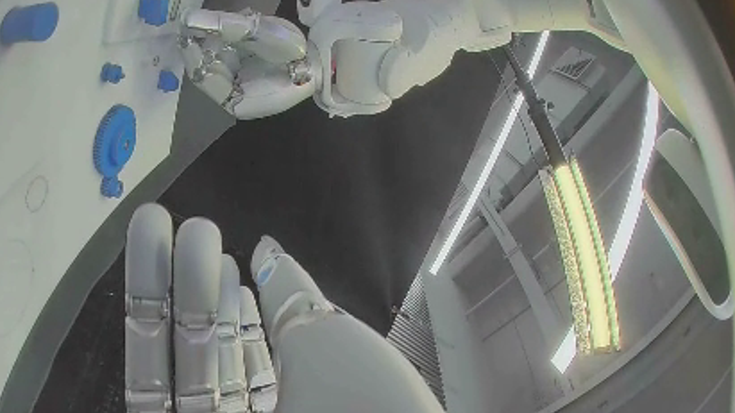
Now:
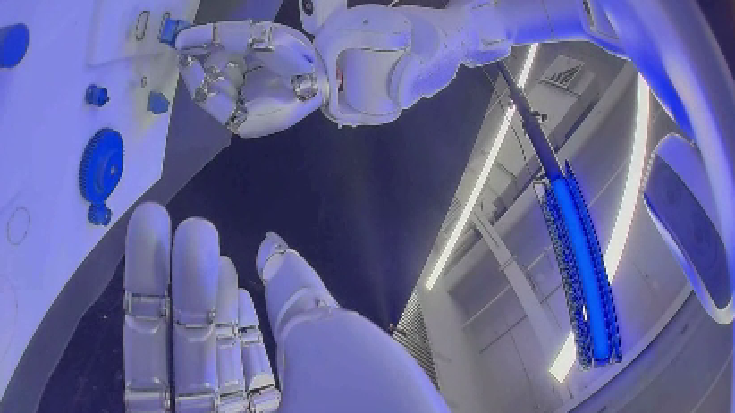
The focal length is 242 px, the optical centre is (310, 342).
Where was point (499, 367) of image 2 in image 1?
[502, 355]
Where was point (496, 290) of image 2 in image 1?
[500, 279]
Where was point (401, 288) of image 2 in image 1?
[405, 272]
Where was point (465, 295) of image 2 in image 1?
[470, 283]
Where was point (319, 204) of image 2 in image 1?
[324, 185]
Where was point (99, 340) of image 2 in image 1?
[105, 317]
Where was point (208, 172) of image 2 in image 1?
[213, 152]
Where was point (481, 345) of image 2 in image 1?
[485, 333]
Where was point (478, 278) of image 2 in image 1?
[483, 265]
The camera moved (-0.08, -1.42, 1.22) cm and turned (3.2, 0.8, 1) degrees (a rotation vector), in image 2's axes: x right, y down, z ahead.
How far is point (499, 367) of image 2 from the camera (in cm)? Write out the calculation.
Same point in image 1: (502, 355)
Lens distortion: too large to triangulate
Depth ≈ 225.8 cm
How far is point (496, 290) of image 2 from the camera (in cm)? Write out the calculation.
Same point in image 1: (500, 279)
Lens distortion: too large to triangulate
Depth ≈ 234.4 cm
